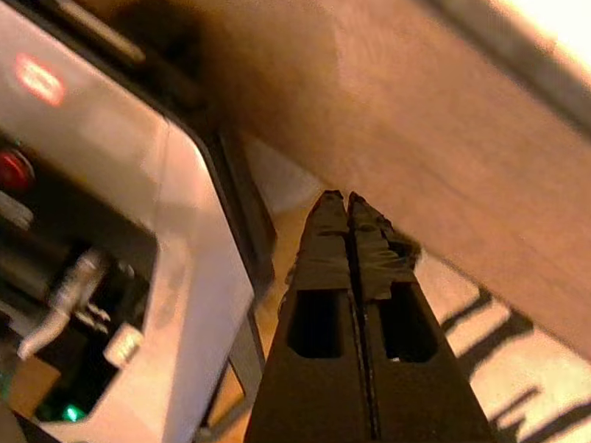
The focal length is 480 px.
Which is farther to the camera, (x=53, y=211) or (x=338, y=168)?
(x=338, y=168)

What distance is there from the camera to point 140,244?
0.433 meters

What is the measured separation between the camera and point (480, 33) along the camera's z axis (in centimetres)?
49.4

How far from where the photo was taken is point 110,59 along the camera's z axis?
14.49 inches

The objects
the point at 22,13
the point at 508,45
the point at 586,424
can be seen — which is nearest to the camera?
the point at 22,13

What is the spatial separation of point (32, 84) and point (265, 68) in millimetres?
258

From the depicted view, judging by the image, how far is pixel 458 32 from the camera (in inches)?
19.63

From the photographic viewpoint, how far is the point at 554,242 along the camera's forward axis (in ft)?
1.912

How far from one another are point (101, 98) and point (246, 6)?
0.235 metres

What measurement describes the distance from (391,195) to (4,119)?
418 millimetres

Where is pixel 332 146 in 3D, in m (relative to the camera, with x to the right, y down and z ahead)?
(0.045, -0.091, 0.581)

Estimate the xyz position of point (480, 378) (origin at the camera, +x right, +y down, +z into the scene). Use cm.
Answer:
(27.8, 23.5, 69.6)

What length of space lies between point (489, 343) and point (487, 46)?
40.1 cm

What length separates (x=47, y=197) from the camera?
0.427 meters

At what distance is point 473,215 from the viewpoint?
0.587 meters

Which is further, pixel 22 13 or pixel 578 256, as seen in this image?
pixel 578 256

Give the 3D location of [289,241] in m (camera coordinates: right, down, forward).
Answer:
(-0.008, 0.027, 0.652)

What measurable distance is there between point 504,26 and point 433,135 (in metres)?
0.132

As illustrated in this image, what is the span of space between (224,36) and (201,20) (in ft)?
0.103

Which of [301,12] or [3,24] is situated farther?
[301,12]

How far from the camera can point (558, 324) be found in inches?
25.03

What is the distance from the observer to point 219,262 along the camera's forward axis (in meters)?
0.436

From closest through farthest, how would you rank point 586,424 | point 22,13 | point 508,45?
point 22,13, point 508,45, point 586,424
